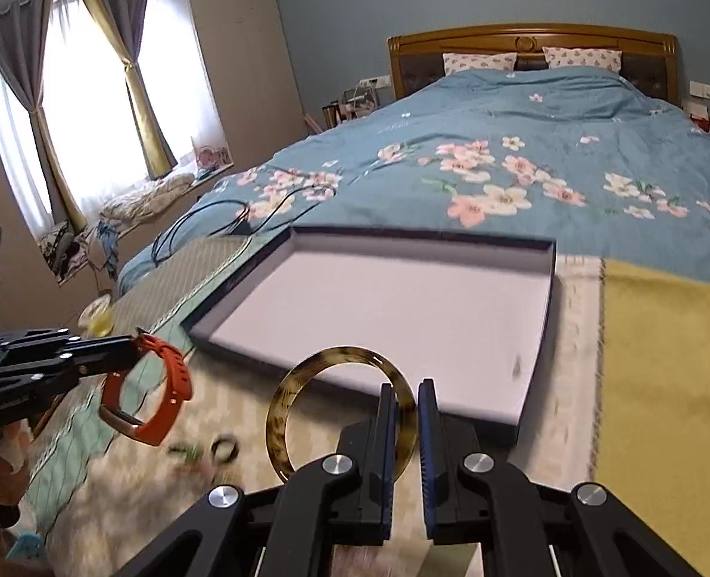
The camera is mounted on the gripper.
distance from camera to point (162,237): 1050 mm
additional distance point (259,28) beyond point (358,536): 2217 mm
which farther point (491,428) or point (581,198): Point (581,198)
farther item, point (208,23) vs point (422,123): Point (208,23)
